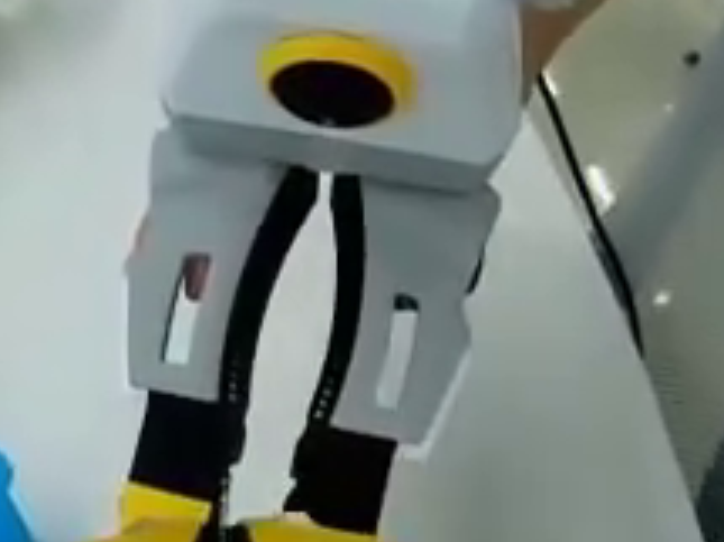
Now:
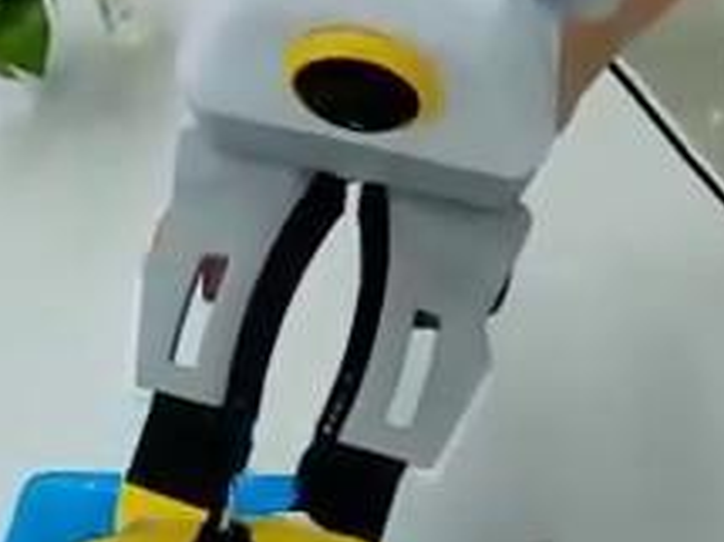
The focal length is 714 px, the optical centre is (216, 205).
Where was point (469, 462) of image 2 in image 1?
hidden
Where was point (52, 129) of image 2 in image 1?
out of view
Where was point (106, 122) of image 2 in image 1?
out of view
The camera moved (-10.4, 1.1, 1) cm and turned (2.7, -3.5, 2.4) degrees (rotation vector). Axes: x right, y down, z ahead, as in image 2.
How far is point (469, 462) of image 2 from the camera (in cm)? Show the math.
Same point in image 1: hidden, so can't triangulate
Depth ≈ 28.4 cm
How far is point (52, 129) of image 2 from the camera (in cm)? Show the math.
Same point in image 1: out of view, so can't triangulate
Depth ≈ 64.2 cm
